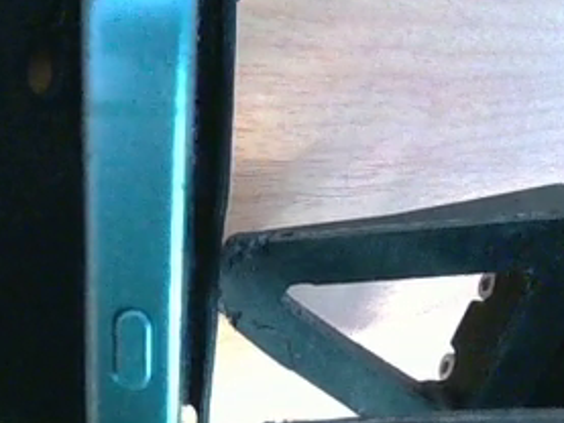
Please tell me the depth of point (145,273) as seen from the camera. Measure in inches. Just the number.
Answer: 2.3
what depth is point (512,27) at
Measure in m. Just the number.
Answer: 0.242
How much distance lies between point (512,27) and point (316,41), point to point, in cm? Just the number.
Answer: 9.6
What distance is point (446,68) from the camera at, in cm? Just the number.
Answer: 21.5
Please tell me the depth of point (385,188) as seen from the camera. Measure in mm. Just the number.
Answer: 206
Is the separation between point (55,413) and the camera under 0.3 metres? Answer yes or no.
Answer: yes
